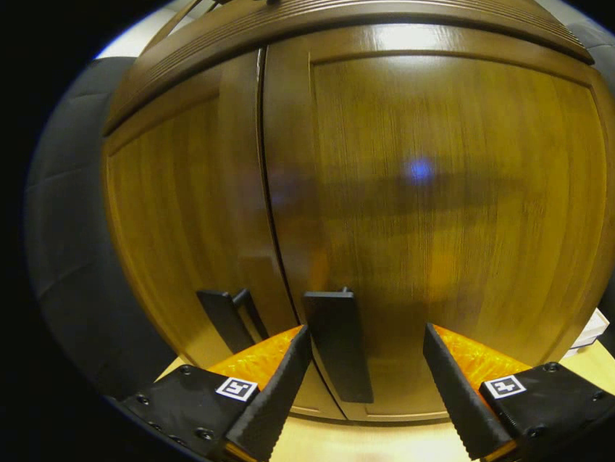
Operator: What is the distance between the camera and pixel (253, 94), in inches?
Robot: 4.7 inches
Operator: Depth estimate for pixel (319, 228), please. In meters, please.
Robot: 0.134 meters
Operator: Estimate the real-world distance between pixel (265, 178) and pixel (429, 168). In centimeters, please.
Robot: 9.3 centimeters
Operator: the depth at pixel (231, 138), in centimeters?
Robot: 13.4 centimeters
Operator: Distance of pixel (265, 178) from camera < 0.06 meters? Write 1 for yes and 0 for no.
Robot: 0
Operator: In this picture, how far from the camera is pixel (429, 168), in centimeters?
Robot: 10.2 centimeters
